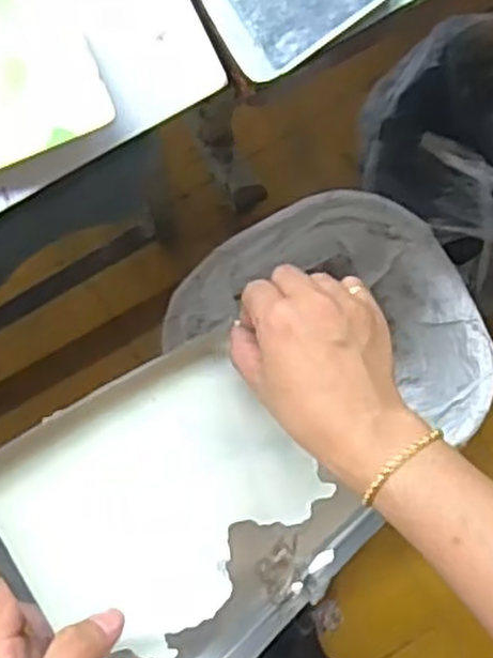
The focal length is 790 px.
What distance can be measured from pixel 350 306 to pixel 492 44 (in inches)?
32.01

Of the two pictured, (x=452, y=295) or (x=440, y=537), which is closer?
(x=440, y=537)

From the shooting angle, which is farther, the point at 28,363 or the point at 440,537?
the point at 28,363

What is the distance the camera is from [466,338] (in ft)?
2.99

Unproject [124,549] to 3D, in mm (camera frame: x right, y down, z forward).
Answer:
(-65, 117, 408)

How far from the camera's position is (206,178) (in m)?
1.22

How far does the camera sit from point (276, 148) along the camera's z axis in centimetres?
127.0

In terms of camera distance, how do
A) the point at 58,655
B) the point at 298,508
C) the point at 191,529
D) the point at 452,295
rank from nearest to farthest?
the point at 58,655
the point at 191,529
the point at 298,508
the point at 452,295

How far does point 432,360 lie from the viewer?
1025mm

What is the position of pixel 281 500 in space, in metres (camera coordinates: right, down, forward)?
(0.022, 0.109, 0.490)

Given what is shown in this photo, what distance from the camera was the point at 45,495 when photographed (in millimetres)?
382

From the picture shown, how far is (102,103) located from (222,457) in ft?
0.74

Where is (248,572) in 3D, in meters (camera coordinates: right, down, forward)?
(0.001, 0.143, 0.451)

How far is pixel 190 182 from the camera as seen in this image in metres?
1.22

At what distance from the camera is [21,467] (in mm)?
374

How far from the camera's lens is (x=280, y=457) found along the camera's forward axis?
0.50m

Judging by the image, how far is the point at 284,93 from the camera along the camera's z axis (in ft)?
4.10

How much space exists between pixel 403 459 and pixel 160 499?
0.454 feet

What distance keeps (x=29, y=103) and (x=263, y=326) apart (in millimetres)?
199

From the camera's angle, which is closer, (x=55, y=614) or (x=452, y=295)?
(x=55, y=614)

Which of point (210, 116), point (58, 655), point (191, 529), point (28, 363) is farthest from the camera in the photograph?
point (28, 363)

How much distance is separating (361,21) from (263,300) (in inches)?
7.58

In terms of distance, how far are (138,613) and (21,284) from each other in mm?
869
